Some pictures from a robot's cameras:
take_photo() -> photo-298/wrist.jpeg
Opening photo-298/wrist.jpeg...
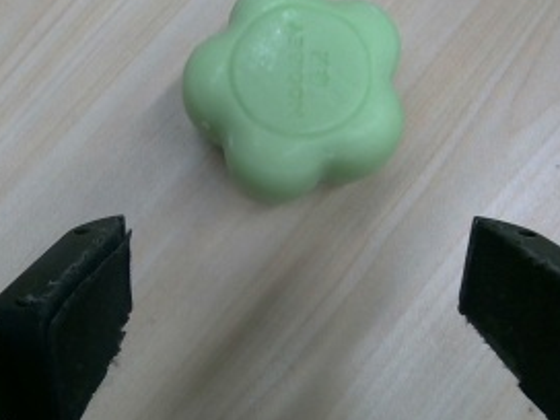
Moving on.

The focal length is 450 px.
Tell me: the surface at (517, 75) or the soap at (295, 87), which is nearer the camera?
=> soap at (295, 87)
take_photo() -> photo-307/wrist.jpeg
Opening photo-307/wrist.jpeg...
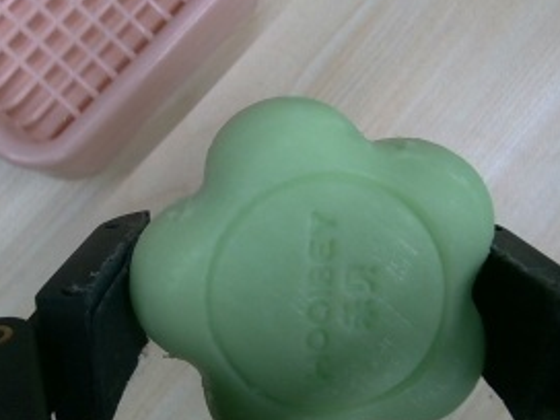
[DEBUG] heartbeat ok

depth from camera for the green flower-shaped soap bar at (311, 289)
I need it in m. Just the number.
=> 0.073
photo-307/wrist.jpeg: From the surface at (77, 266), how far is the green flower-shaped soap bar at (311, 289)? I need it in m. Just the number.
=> 0.039
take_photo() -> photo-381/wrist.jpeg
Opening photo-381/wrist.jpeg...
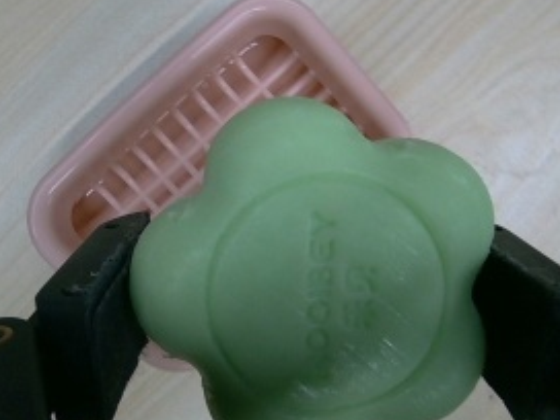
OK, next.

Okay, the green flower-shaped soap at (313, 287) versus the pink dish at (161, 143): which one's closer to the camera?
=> green flower-shaped soap
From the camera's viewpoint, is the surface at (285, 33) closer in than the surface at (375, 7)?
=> yes
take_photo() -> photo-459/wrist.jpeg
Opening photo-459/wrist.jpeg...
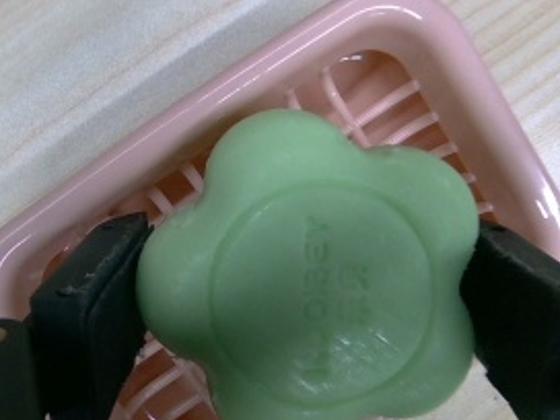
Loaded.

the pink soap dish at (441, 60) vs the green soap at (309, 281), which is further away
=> pink soap dish
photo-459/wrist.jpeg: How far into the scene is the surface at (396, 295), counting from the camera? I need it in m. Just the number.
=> 0.076
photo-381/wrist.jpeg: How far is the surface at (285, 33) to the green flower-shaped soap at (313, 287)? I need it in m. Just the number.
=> 0.113
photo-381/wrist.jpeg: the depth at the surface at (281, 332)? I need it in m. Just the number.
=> 0.074
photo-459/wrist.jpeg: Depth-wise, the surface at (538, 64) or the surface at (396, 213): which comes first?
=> surface at (396, 213)
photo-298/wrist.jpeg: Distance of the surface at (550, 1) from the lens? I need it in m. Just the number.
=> 0.167
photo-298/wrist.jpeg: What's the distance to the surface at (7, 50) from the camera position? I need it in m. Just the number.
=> 0.155
